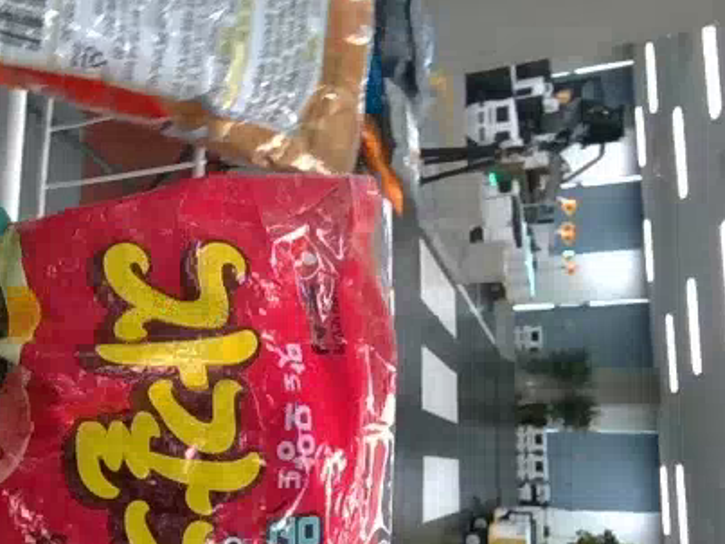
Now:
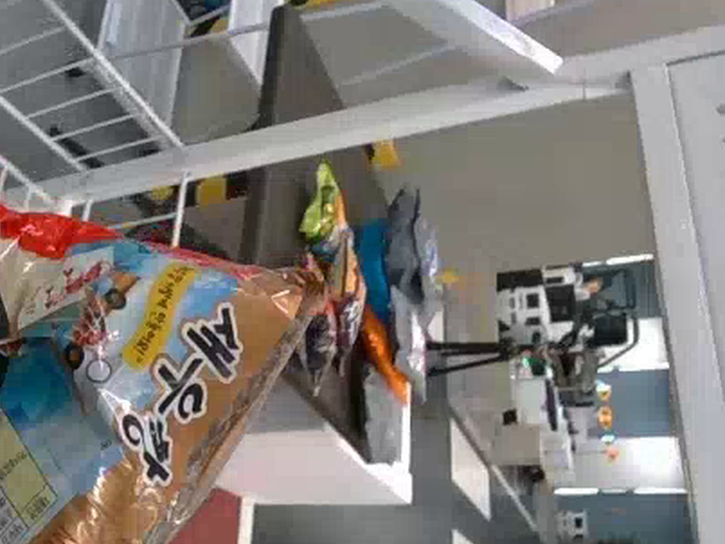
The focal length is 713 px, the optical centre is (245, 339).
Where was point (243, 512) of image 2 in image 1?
hidden
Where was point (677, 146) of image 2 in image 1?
out of view
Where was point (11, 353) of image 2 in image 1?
moved
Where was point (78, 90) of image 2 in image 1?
out of view
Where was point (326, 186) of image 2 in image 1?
out of view
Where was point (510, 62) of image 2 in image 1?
out of view
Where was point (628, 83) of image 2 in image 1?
out of view
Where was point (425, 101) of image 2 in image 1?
out of view
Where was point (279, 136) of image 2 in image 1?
out of view
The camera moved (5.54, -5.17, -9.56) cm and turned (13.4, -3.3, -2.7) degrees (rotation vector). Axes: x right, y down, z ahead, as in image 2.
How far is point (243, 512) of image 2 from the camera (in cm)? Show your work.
Same point in image 1: hidden, so can't triangulate
Depth by eye ≈ 259.5 cm
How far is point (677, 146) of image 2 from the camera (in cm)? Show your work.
Same point in image 1: out of view, so can't triangulate
Depth by eye ≈ 30.0 cm
